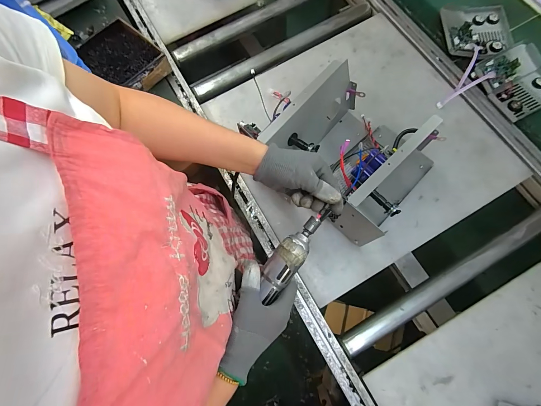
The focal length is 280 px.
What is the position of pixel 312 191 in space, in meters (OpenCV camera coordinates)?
(0.058, -0.015, 0.376)

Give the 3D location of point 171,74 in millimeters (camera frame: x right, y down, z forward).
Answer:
(-270, -351, 754)

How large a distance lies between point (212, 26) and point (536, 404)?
1.153 meters

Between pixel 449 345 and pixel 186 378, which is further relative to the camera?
pixel 449 345

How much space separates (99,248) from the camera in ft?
0.616

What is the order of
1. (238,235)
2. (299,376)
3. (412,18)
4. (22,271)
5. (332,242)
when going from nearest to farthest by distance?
(22,271), (238,235), (332,242), (412,18), (299,376)

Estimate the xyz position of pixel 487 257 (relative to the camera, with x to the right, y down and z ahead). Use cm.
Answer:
(47.8, 12.1, 60.6)

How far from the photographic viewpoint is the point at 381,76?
72.9 cm

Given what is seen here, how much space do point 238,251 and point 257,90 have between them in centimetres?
44.9

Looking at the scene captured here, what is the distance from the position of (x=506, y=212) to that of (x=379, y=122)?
409mm

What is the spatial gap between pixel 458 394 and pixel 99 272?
660 mm

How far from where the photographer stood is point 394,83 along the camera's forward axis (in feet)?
2.359

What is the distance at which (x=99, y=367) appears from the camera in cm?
17.4

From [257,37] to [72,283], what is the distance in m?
1.035

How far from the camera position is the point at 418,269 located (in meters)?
0.820

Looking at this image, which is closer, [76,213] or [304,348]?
[76,213]

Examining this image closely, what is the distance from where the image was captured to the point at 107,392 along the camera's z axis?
0.565 feet

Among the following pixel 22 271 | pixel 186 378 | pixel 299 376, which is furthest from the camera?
pixel 299 376

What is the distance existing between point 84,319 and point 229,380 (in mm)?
209

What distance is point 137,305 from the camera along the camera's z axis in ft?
0.663

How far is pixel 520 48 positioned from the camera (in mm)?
684

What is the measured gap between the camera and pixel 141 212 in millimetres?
221

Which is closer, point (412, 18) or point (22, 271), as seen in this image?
point (22, 271)
